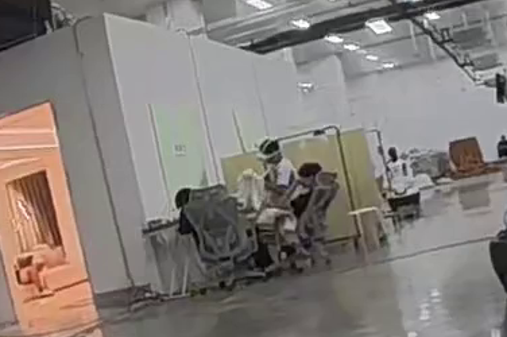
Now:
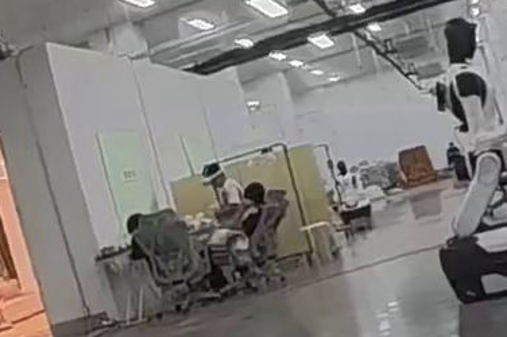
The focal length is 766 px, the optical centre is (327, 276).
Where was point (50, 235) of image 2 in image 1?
[98, 205]
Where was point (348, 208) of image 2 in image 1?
[397, 195]
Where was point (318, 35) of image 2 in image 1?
[376, 20]
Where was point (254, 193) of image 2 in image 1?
[307, 173]
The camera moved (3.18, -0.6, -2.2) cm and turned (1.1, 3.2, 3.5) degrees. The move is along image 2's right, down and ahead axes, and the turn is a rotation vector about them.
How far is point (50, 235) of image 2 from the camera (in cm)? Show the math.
Match in image 1: (98, 205)
Lens distortion: too large to triangulate
Estimated depth ≈ 796.5 cm
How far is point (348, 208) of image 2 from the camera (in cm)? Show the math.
Match in image 1: (397, 195)
Lens distortion: small
Corrected for the turn = (397, 195) rotated by (-1.1, -3.2, -3.5) degrees = (349, 207)
Shift in x = 349 - 348 = 1 px, too small to triangulate
Estimated depth ≈ 862.8 cm
